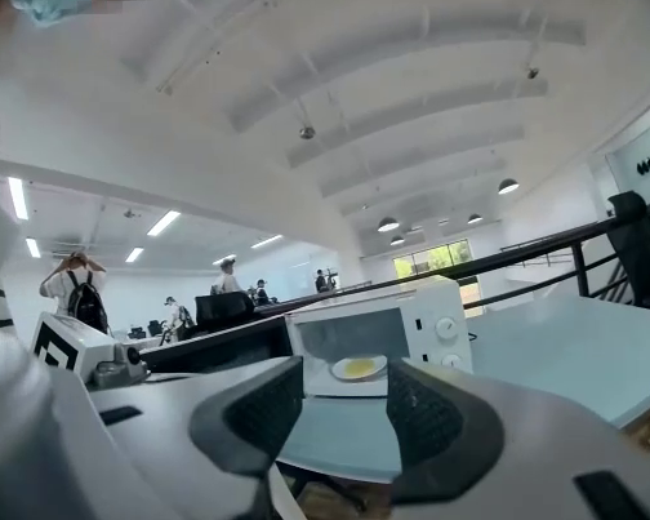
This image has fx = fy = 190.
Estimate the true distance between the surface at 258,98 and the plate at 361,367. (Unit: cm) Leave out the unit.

321.9

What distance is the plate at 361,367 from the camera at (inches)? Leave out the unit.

19.5

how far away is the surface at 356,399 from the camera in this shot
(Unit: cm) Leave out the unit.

43.2

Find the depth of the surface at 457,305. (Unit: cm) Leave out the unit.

30.8

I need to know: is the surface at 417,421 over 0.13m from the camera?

no

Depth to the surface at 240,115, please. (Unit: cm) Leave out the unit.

237.9

